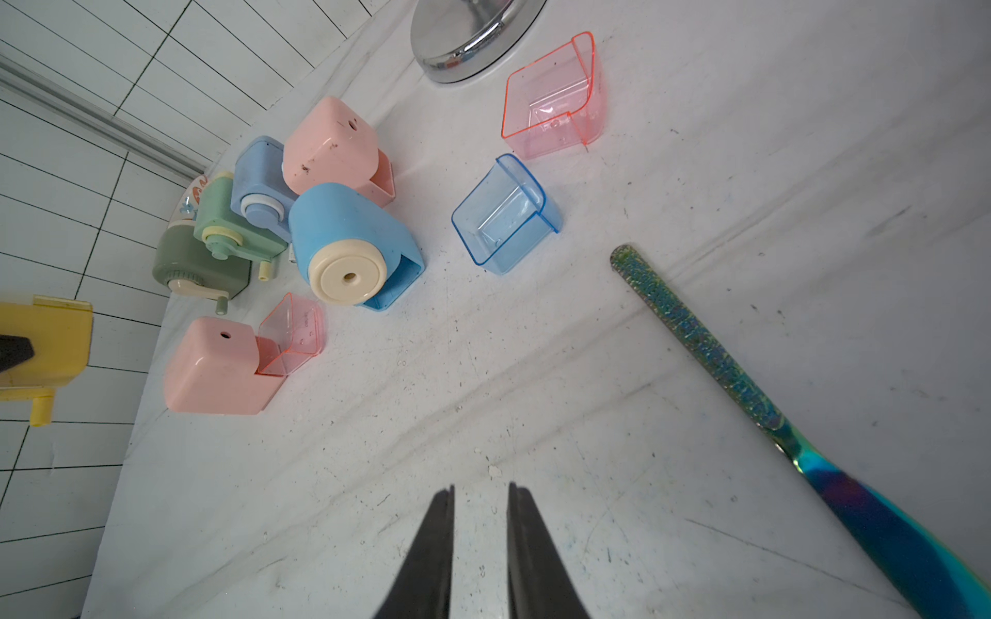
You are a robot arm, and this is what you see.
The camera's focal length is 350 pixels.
Figure out the distance from the fingertips to the pink pencil sharpener seen at [332, 151]. A rough figure will do. Don't use digits.
=> Twenty-six centimetres
Looking down from my wrist, is the pink tray seen at [555, 97] off to my left?
=> No
Quick check: fingertips to the pink tray seen at [555, 97], along the approach axis, how far? A rough figure will do. Don't use digits.
=> Twenty-three centimetres
